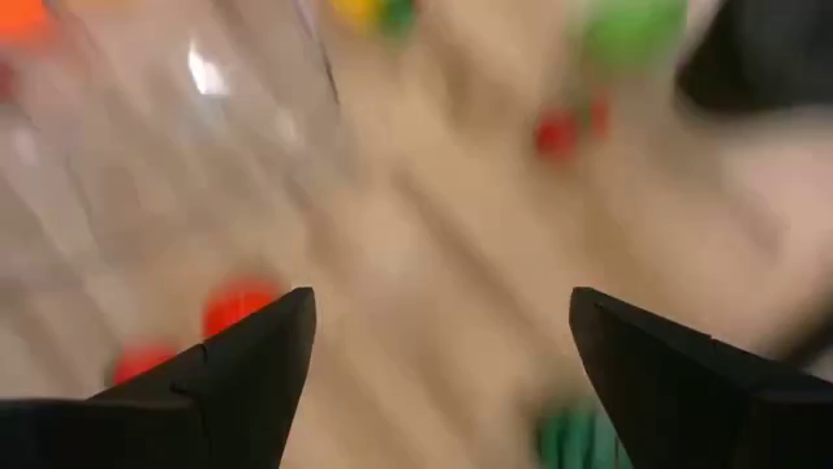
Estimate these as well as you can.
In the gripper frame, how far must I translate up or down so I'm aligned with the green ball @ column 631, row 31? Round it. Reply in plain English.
Around 3 in up, I think.

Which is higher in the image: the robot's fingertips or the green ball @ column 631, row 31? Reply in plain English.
In the image, the green ball @ column 631, row 31 appears higher than the robot's fingertips.

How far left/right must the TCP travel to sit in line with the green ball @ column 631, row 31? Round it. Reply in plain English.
Best guess: 6 in right.

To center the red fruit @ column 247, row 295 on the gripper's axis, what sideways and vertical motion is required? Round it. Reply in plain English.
The gripper should go 5 in left and 4 in down.

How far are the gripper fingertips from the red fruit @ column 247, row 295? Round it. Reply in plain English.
Estimated at 9 in.

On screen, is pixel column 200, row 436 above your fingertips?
No.

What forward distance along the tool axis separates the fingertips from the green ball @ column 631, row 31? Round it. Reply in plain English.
About 9 in along the axis.

